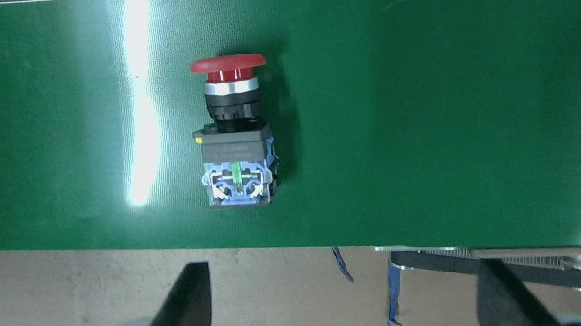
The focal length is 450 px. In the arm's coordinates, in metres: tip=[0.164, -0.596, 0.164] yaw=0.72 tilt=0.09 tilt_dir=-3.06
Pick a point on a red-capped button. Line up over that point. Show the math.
Red-capped button: at (231, 68)
Spot straight below the gripper: (341, 200)
Error right in the picture ≈ -0.057 m
Error up in the picture ≈ 0.077 m
Picture right, in the arm's axes = (cos(yaw), sin(yaw)) = (cos(0.72), sin(0.72)) = (0.752, 0.659)
Picture up, in the arm's axes = (-sin(yaw), cos(yaw)) = (-0.659, 0.752)
Move = error right × picture right + error up × picture up = -0.057 × (0.752, 0.659) + 0.077 × (-0.659, 0.752) = (-0.094, 0.020) m
Goal = tip + move = (0.164, -0.596) + (-0.094, 0.020) = (0.070, -0.576) m
Distance to move = √((-0.094)² + 0.020²) = 0.096 m
Already lined up (within 0.02 m)? 0.096 ≥ 0.02, so no
